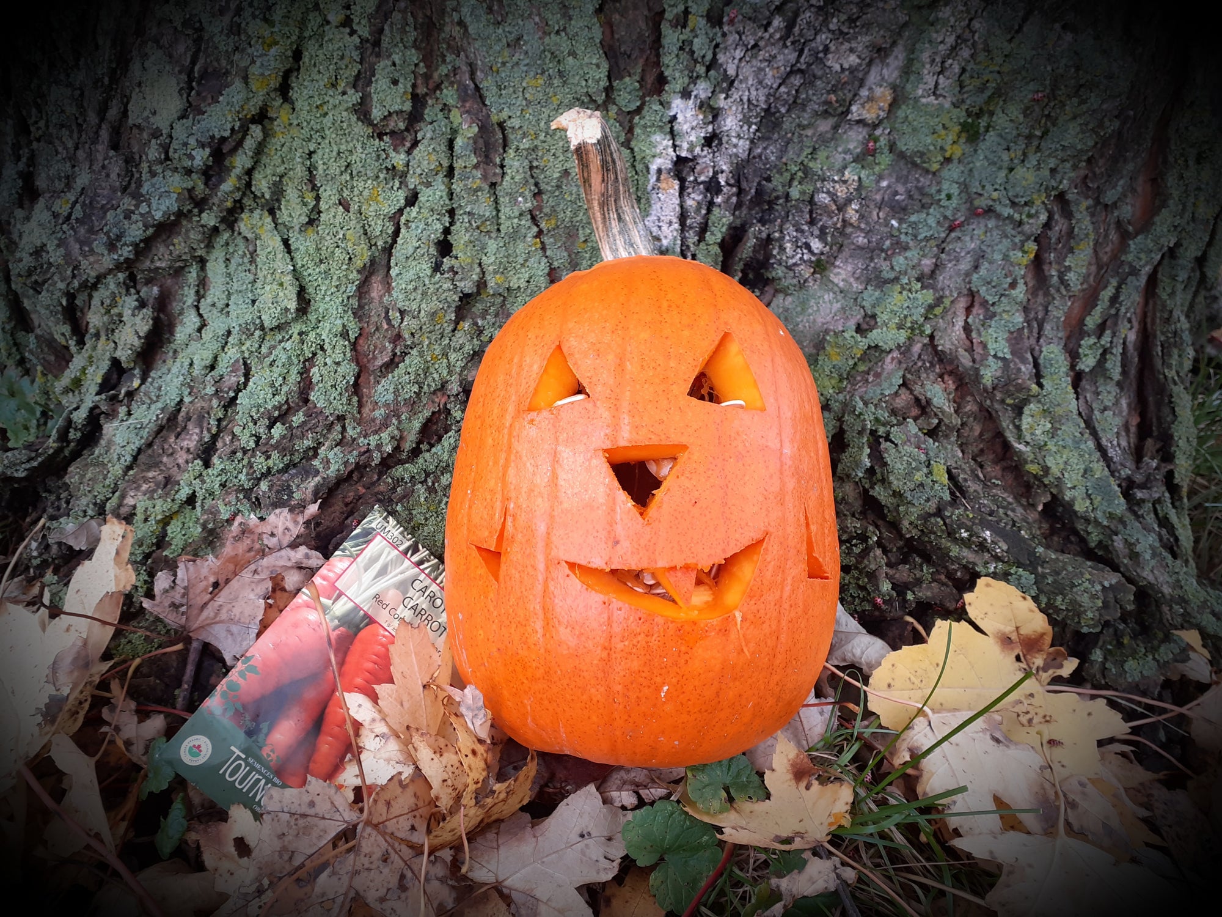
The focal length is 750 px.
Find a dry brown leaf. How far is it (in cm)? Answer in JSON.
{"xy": [995, 675], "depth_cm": 28.9}
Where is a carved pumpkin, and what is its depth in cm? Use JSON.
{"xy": [641, 517], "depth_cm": 24.7}
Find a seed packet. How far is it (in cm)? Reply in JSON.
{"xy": [299, 672], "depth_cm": 30.6}
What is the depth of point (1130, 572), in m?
0.320
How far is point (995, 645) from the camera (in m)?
0.293
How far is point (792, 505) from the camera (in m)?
0.265
